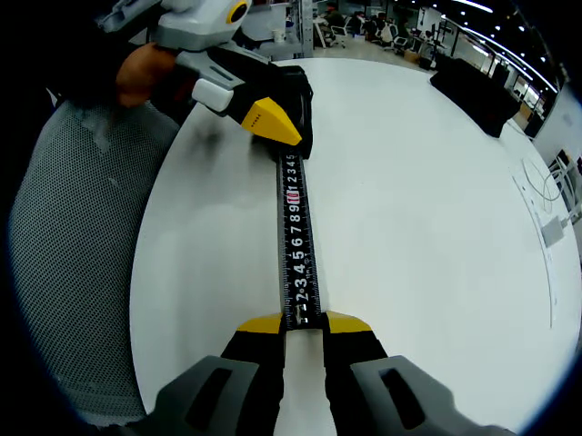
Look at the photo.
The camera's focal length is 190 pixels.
> How wide is the black tape measure, for grasping purposes? Round it.
About 0.02 metres.
> How far away does the black tape measure sit from the point where this was shot? Round it.
About 0.12 metres.
